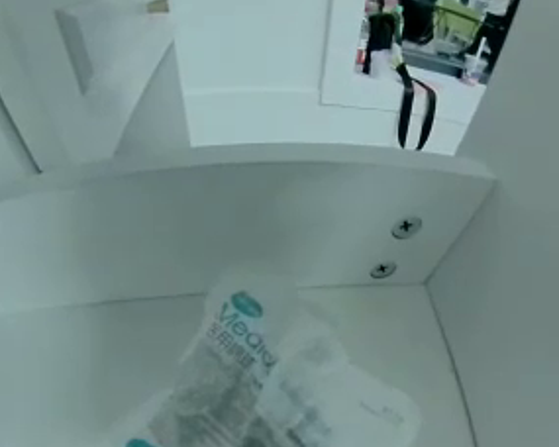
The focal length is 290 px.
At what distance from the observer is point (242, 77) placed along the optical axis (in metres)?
0.991

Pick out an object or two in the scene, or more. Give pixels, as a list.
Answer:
- crumpled clear wrapper (265,398)

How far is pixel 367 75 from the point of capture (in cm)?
104.6

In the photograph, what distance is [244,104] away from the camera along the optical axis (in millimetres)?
1056

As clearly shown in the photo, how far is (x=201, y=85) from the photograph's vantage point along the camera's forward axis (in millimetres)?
980

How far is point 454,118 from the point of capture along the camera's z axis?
4.001 ft

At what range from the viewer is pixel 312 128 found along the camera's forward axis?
114.8 centimetres

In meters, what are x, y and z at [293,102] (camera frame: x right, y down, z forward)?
(0.050, -0.419, 1.078)

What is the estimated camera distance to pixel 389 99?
1107 millimetres

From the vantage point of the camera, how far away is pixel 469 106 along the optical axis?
3.940 ft
